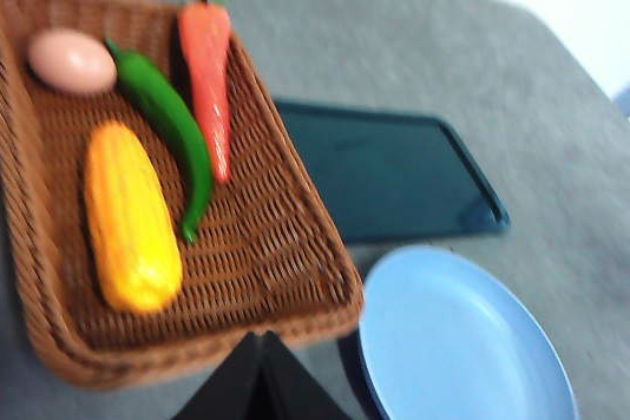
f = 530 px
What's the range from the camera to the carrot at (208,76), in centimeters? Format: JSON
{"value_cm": 42.4}
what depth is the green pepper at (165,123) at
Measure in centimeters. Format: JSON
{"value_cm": 41.1}
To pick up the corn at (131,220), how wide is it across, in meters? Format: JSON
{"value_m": 0.046}
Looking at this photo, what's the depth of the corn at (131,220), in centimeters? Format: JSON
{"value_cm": 30.9}
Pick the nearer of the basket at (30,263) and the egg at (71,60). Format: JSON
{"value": "basket"}
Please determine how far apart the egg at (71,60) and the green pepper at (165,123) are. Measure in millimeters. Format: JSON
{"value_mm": 79}
